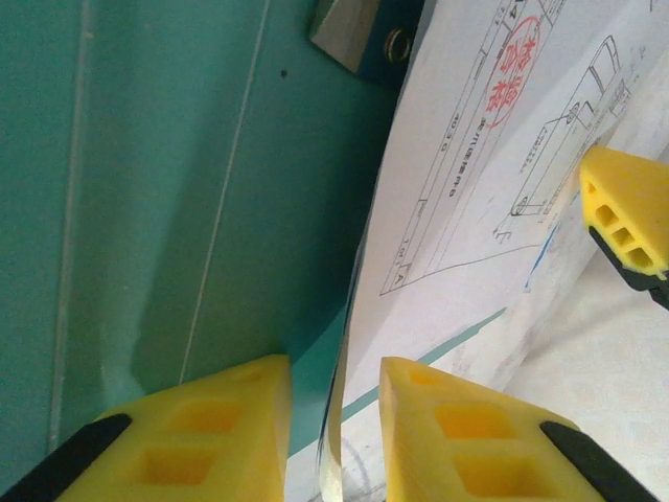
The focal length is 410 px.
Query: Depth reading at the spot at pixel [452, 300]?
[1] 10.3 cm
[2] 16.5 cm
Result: 2
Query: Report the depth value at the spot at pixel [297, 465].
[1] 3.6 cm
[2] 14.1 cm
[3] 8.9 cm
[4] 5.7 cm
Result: 2
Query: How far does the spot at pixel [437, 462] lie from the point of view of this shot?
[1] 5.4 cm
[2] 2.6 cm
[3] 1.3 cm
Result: 1
